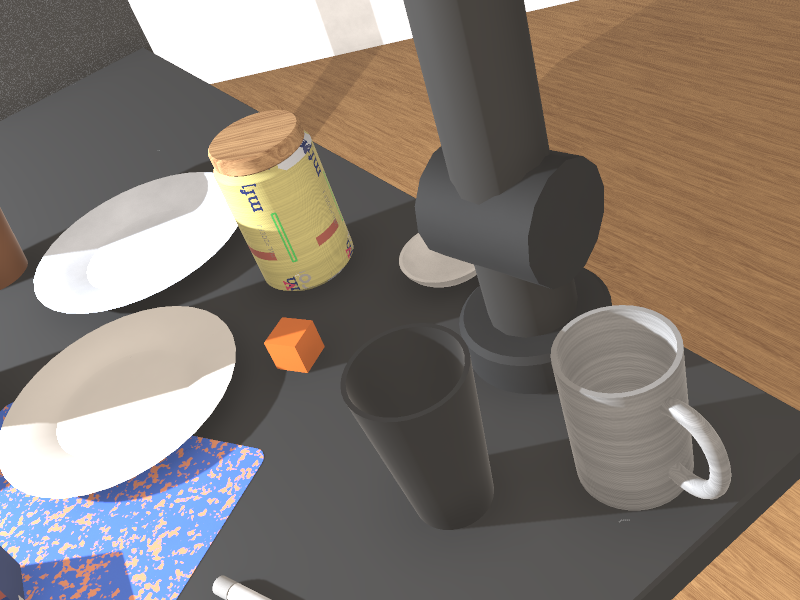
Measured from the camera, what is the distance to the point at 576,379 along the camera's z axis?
47.6cm

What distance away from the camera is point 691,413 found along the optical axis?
0.404m

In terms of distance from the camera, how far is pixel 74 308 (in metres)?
0.763

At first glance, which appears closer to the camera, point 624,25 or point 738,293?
point 738,293

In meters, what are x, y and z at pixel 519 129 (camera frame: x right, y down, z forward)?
(0.065, -0.093, 0.452)

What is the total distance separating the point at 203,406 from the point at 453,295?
0.208m

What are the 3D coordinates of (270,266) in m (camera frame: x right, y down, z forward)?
(-0.109, -0.028, 0.696)

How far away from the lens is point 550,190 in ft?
1.524

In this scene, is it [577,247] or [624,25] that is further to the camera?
[624,25]

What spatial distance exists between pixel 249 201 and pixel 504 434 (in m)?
0.273

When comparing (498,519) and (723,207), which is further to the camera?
(723,207)

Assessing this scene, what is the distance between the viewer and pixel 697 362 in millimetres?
535

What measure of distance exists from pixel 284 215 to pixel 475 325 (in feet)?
0.621

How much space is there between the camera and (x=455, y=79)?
43.3cm

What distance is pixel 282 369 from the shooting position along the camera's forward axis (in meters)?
0.643

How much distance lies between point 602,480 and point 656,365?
0.235 ft

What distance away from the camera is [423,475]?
1.475 ft
